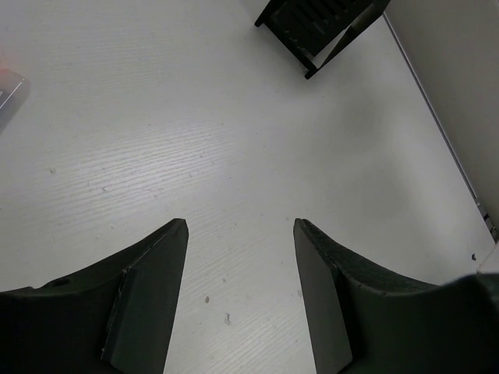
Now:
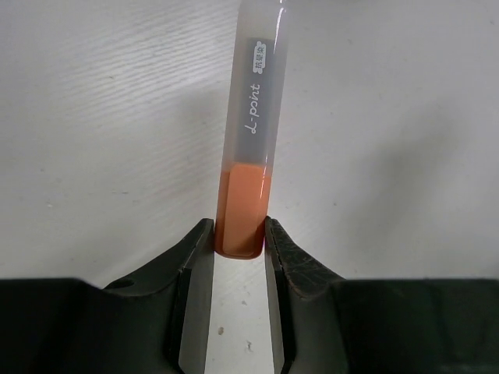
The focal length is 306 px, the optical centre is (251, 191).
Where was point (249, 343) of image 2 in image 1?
[228, 314]
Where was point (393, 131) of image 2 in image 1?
[323, 176]
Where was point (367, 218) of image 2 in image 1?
hidden
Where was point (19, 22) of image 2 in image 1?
[103, 93]
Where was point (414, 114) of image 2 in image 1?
[336, 167]
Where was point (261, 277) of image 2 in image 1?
[237, 263]
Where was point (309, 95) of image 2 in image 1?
[265, 147]
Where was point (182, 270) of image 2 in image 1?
on the gripper
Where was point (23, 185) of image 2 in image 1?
[89, 176]
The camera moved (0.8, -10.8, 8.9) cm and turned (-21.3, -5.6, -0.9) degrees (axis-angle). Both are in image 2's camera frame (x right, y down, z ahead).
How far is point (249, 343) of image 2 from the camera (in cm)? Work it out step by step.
Same point in image 1: (228, 314)
Lens distortion: small
Corrected for the turn = (228, 314) rotated by (21.3, 5.6, 0.9) degrees = (258, 194)
Parallax in y = 194 - 343 = -149 px
Pixels from centre = 194 - 191 = 3 px
Depth = (focal length * move down - pixels from centre * move ahead) / parallax = (306 * (-10.8) - 3 * 8.9) / (-149) = (-3304.8 - 26.7) / (-149) = -3331.5 / (-149) = 22.4 cm
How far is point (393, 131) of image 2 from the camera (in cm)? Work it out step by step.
Same point in image 1: (323, 176)
Lens distortion: small
Corrected for the turn = (323, 176) rotated by (21.3, 5.6, 0.9) degrees = (366, 53)
Parallax in y = 53 - 131 = -78 px
Pixels from centre = 53 - 191 = -138 px
Depth = (focal length * move down - pixels from centre * move ahead) / parallax = (306 * (-10.8) - (-138) * 8.9) / (-78) = (-3304.8 - (-1228.2)) / (-78) = -2076.6 / (-78) = 26.6 cm
